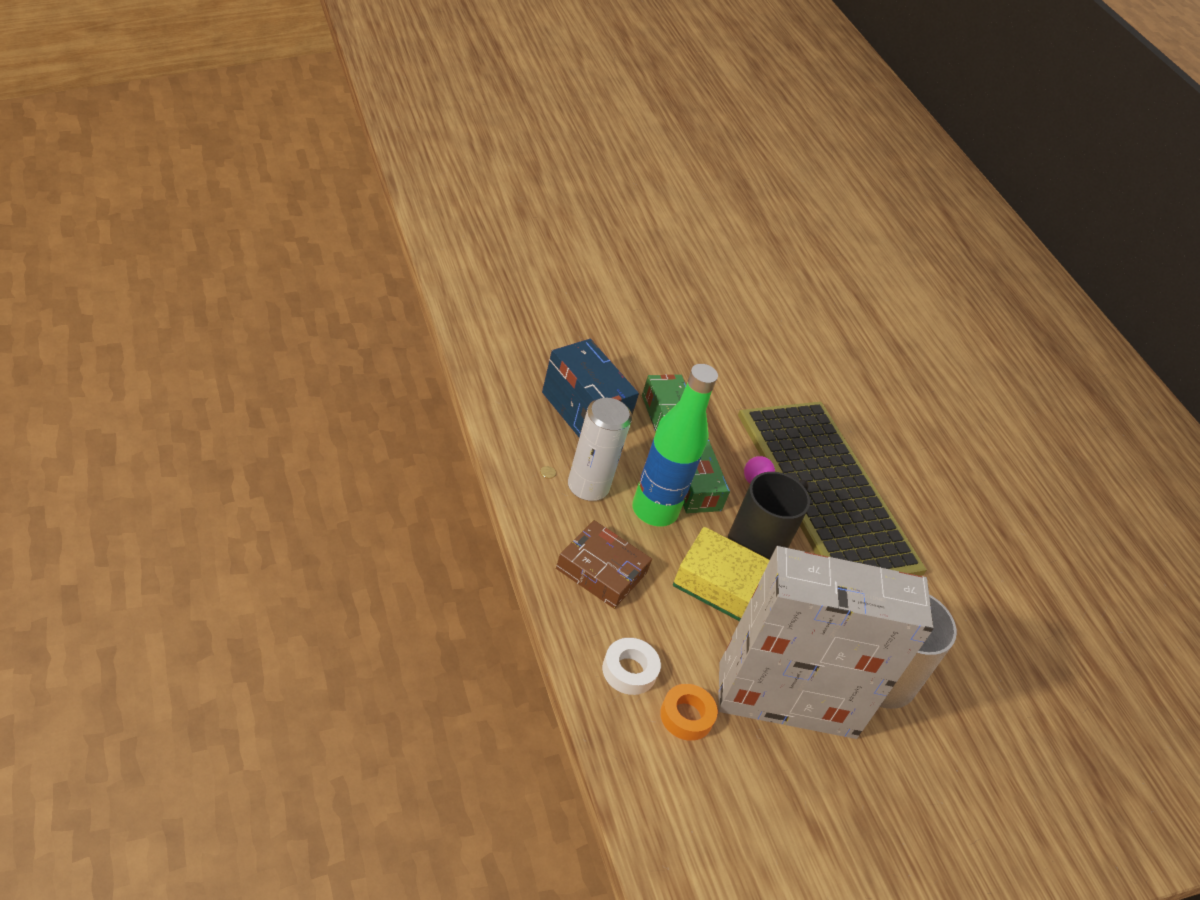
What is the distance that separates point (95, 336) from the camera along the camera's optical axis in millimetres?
2660

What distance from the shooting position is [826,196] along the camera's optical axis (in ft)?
6.771

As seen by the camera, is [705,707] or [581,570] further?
[581,570]

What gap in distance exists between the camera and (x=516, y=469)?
4.823 ft

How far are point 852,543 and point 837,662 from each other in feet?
0.995

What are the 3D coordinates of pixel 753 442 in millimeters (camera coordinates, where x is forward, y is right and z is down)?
(1588, 206, -10)

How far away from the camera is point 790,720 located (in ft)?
4.210

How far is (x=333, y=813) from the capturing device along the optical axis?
2.012m

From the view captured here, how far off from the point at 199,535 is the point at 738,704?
1.435m

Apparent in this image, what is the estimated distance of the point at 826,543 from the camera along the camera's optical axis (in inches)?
57.78

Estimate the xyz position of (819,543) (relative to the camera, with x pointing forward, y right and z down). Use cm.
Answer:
(146.9, 27.2, 11.6)

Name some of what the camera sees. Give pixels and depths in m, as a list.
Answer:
- box (583,382): 1.489 m

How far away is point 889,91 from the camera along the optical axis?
2391mm

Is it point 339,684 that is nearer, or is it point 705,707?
point 705,707

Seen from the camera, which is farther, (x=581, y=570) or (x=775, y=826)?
(x=581, y=570)

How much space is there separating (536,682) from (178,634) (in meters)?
0.671

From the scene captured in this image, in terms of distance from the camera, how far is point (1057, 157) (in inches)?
80.78

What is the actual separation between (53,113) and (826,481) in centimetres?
259.9
